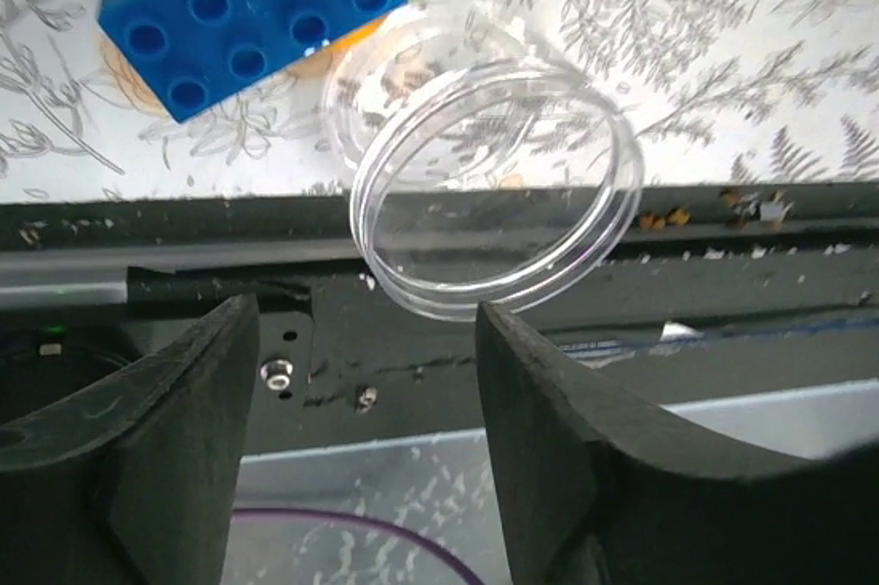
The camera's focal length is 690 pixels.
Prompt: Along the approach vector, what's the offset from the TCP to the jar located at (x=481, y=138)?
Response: 4.1 inches more.

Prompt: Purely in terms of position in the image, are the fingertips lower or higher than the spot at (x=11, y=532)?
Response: In the image, the fingertips appear higher than the spot at (x=11, y=532).

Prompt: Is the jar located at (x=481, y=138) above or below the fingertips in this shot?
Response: The jar located at (x=481, y=138) appears above the fingertips in the shot.

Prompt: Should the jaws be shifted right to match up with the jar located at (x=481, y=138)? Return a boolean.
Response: true

